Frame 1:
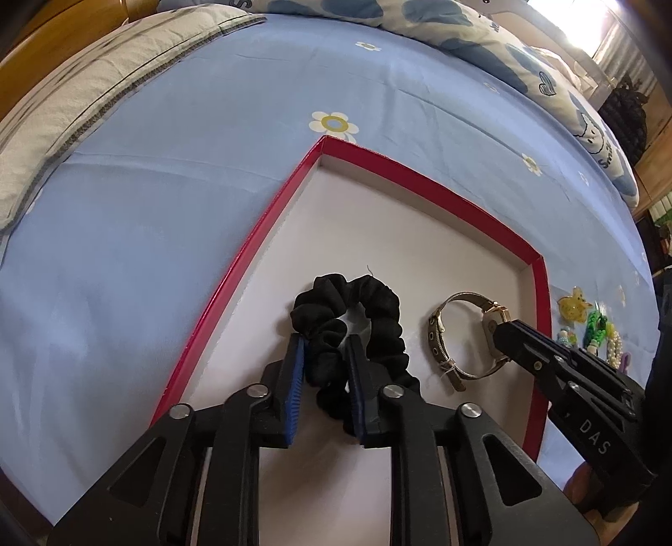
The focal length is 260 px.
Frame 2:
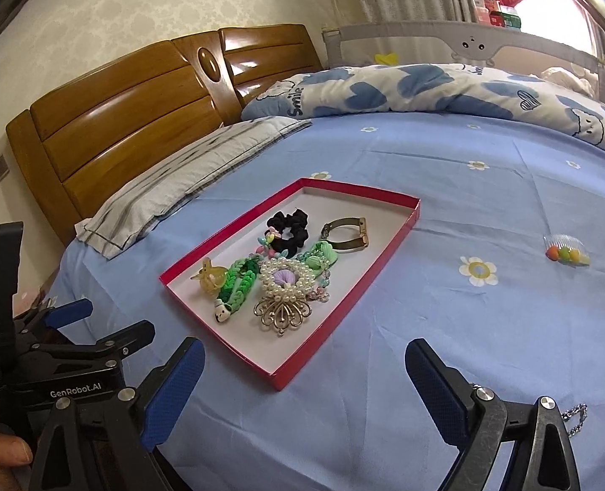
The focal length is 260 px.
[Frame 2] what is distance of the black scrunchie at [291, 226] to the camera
Its depth is about 345 mm.
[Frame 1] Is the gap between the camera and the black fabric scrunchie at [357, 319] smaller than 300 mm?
Yep.
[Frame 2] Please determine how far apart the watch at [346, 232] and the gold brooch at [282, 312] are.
Roughly 148 mm.
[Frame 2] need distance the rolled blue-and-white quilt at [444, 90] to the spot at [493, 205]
The distance is about 619 mm.
